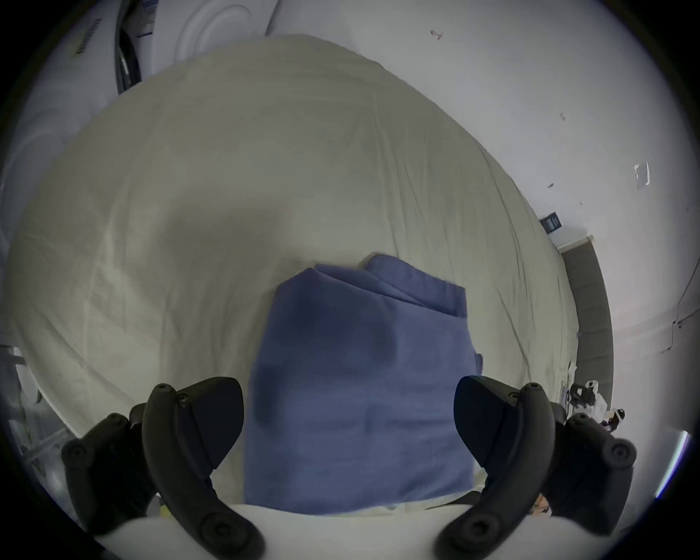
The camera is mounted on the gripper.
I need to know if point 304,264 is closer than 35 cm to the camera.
Yes.
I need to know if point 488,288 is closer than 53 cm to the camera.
Yes.
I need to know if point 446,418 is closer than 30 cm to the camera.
Yes.
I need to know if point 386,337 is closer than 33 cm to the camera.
Yes.
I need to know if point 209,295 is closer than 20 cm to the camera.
Yes.
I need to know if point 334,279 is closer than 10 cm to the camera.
No.
